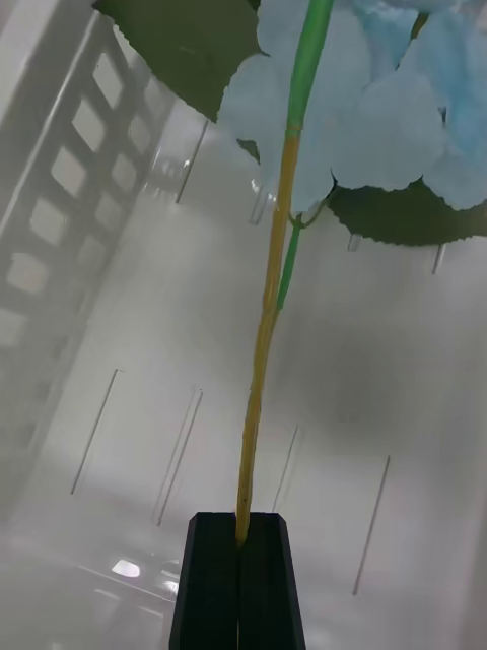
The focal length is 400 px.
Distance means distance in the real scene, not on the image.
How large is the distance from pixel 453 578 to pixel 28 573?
220 mm

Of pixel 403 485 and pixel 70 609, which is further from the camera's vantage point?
pixel 403 485

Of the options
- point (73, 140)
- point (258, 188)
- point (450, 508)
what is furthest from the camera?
point (258, 188)

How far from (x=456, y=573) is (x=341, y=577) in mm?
59

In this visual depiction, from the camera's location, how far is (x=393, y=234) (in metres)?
0.233

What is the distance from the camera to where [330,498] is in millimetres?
211

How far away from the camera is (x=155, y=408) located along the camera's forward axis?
0.224m

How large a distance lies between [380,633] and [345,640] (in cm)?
1.9

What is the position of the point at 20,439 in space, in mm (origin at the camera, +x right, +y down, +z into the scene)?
(-115, 60, 207)

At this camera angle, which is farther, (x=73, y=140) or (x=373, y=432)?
(x=373, y=432)

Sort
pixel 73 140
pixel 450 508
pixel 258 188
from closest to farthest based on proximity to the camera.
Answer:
pixel 73 140
pixel 450 508
pixel 258 188

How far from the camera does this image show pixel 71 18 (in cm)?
16.1

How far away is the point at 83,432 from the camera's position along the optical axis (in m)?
0.224

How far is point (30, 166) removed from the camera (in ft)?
0.536

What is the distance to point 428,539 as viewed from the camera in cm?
20.6

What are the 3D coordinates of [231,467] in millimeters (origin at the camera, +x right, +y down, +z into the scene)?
(-5, 77, 216)

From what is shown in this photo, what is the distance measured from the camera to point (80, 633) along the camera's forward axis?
0.558 feet

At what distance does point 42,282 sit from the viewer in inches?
7.35

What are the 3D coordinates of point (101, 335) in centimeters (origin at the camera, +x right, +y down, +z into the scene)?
(-8.2, 0.6, 23.4)

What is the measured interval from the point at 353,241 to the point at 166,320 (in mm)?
119

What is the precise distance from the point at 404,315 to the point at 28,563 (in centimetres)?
24.6

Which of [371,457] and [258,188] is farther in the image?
[258,188]

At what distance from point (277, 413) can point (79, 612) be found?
5.18 inches
